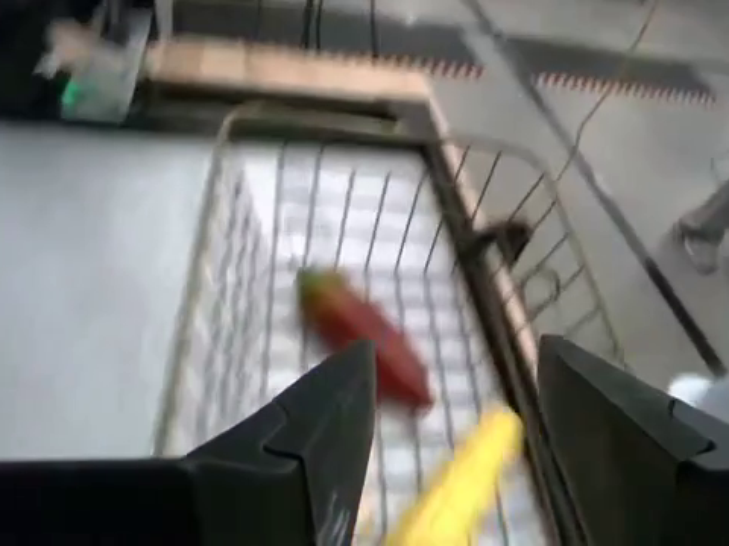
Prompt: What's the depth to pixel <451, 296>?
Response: The depth is 41.6 cm.

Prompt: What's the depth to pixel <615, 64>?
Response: The depth is 300.7 cm.

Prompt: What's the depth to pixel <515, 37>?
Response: The depth is 294.8 cm.

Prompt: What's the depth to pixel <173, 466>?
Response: The depth is 3.8 cm.

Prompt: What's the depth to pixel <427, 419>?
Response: The depth is 33.9 cm.

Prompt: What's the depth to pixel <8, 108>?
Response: The depth is 44.2 cm.

